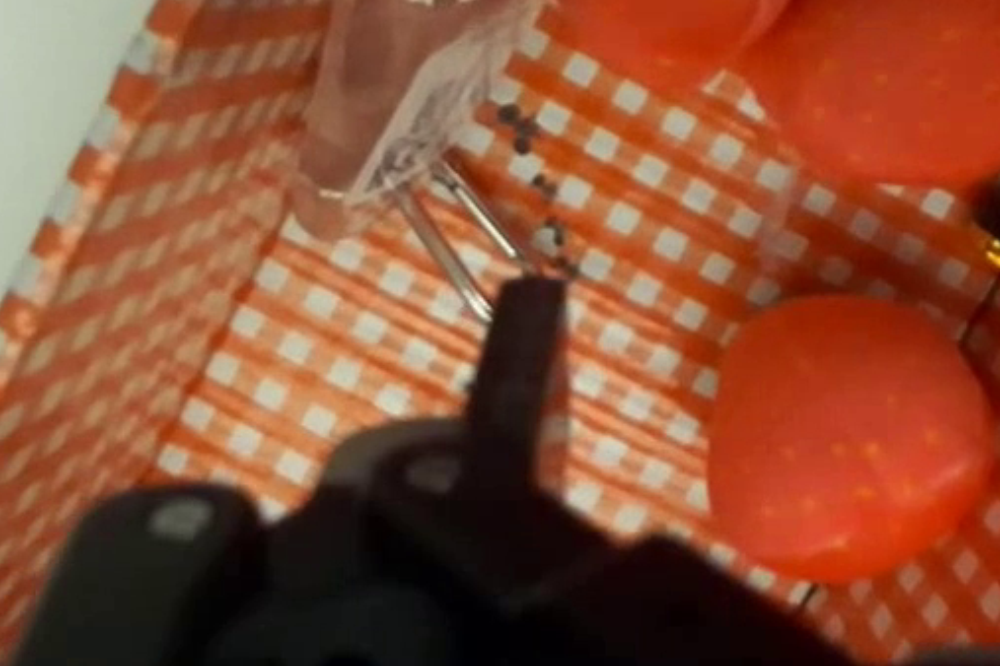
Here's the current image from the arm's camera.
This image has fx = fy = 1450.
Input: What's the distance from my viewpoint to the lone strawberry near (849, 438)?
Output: 24.0 centimetres
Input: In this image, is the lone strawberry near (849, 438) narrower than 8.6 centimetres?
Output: Yes
